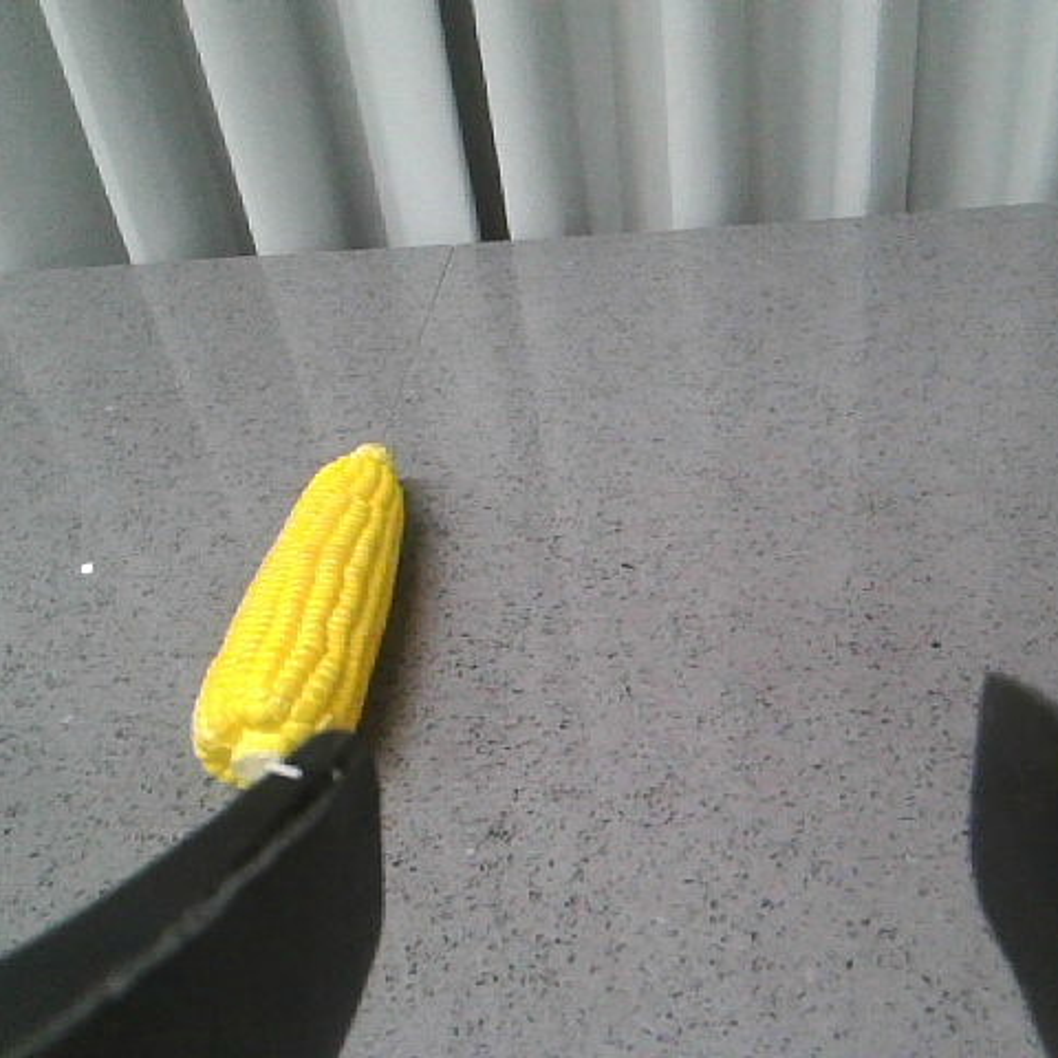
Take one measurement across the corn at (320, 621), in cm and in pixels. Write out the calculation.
True size ≈ 4.9 cm
Edge pixels: (249, 586), (375, 649)
Size in the image = √((375 − 249)² + (649 − 586)²) = 141 px
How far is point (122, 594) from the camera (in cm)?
44.7
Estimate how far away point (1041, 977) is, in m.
0.101
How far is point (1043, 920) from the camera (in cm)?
10.0
